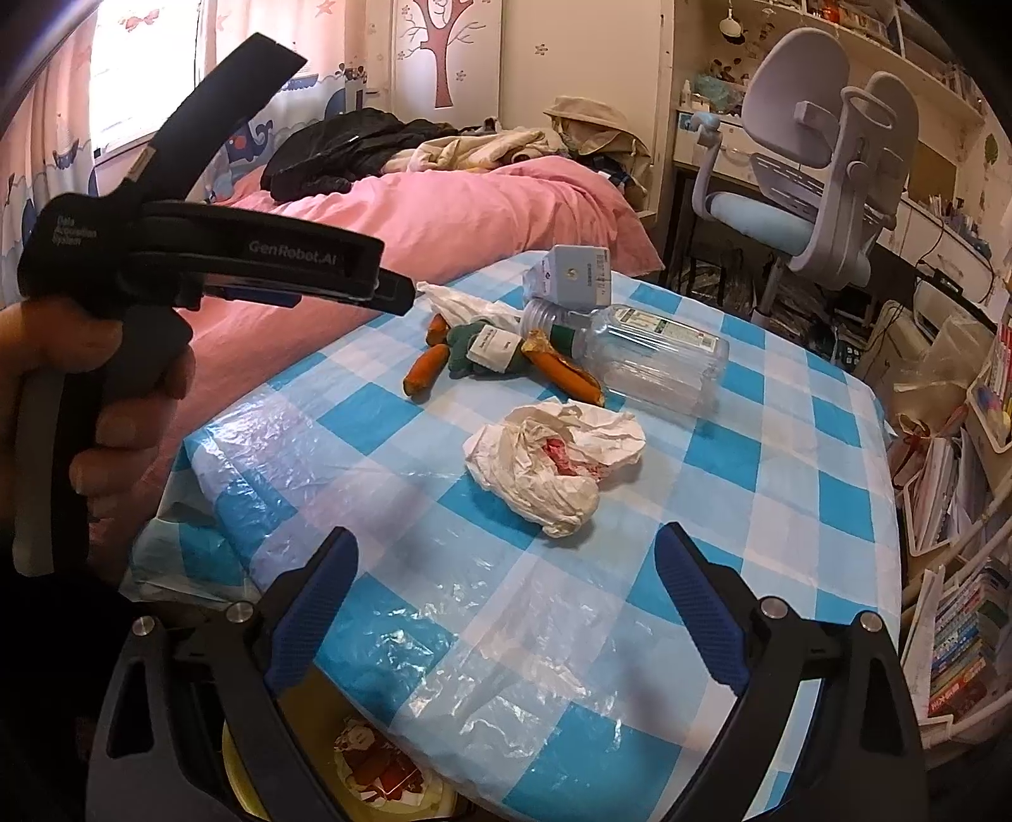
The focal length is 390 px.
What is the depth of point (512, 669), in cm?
14.1
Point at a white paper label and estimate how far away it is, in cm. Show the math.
Location: (493, 346)
Edges: (475, 338), (512, 356)
Size in the image = √((512 − 475)² + (356 − 338)²) = 41 px
Physical size ≈ 3.1 cm
Distance = focal length × physical size ÷ size in the image = 390 × 3.1 ÷ 41 = 29.5 cm
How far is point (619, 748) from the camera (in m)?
0.112
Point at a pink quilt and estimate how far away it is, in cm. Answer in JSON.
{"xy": [441, 224], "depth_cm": 45.4}
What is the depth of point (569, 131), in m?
0.961
